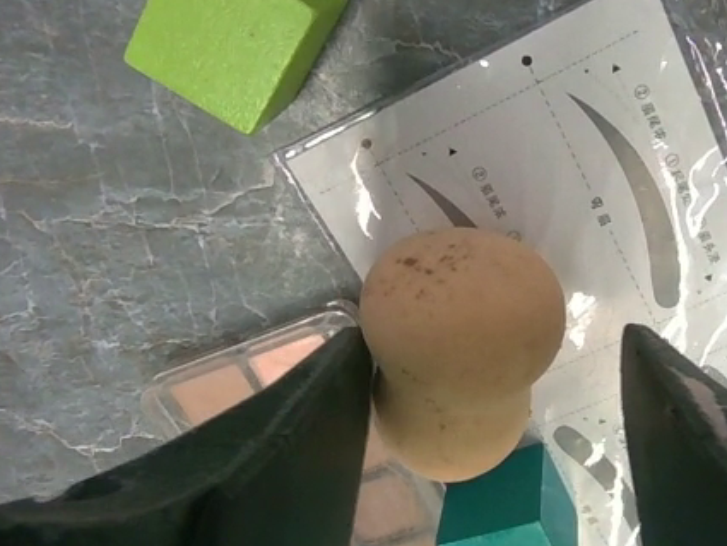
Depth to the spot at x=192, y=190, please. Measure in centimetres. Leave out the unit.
16.4
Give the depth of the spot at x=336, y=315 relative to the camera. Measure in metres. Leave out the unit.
0.169
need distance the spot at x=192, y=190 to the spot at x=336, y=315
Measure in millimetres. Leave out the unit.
40
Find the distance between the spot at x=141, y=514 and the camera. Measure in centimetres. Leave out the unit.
6.6
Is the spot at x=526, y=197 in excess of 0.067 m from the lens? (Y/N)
Y
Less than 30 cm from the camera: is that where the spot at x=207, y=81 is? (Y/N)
Y
